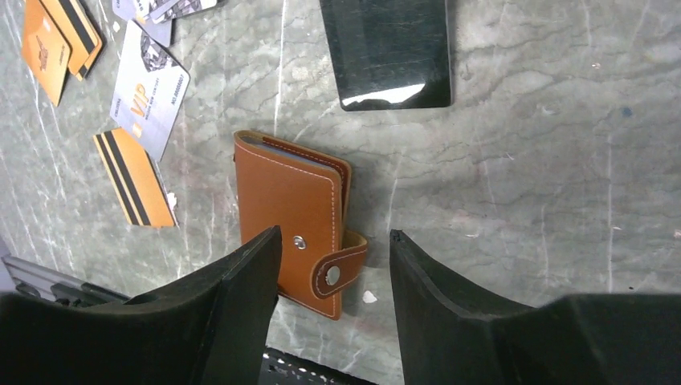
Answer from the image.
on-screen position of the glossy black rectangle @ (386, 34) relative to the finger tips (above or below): above
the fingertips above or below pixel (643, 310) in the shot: above
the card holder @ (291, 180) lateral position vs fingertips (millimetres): left 22
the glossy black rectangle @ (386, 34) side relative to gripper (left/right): right
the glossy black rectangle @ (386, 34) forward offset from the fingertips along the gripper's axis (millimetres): 60
